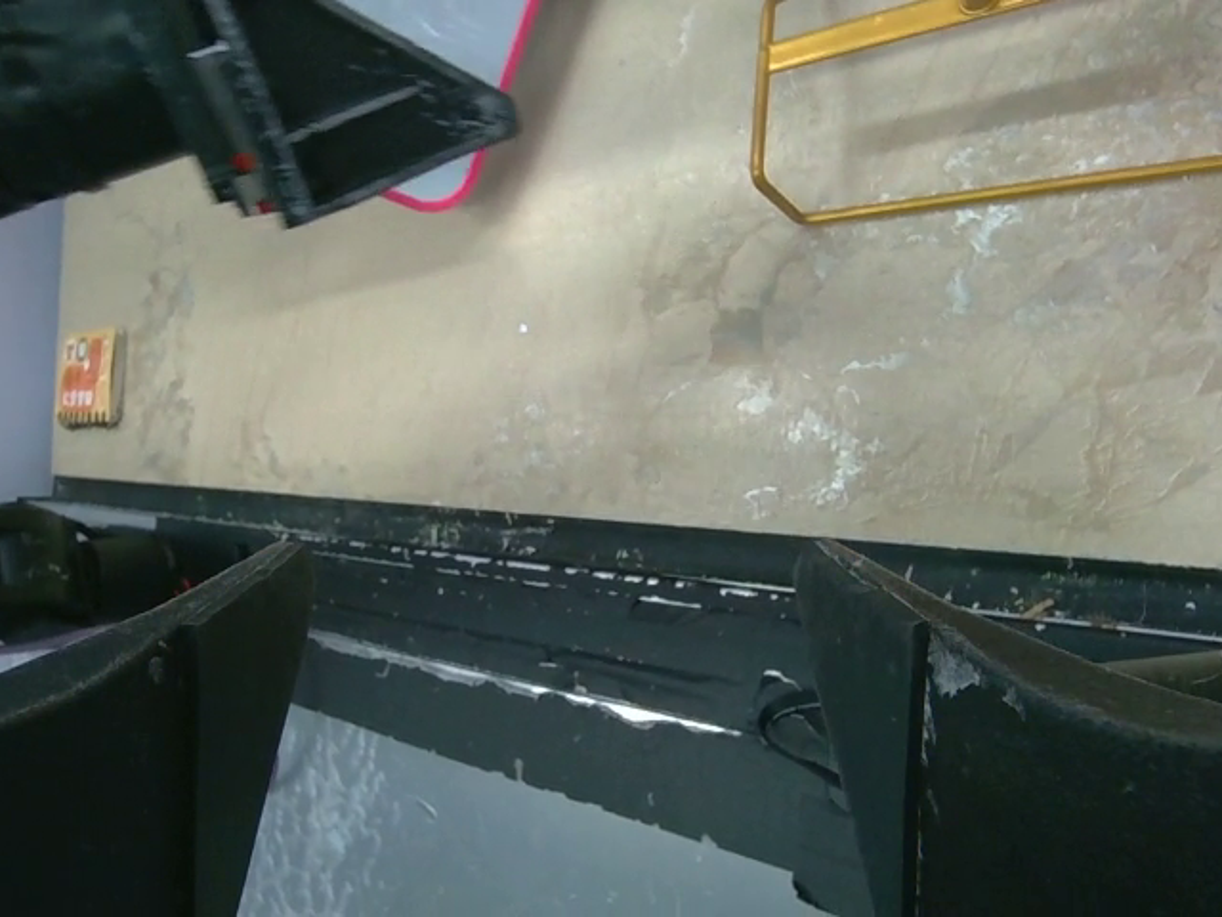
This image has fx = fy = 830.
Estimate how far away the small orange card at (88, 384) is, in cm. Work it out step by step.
Actual size ≈ 8.1 cm
Edges: (88, 333), (88, 425)
Size in the image = 425 - 333 = 92 px
Depth = focal length × actual size / size in the image = 830 × 8.1 / 92 = 73.1 cm
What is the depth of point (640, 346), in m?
0.40
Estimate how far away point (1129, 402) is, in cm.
27.8
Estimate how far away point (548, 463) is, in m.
0.43
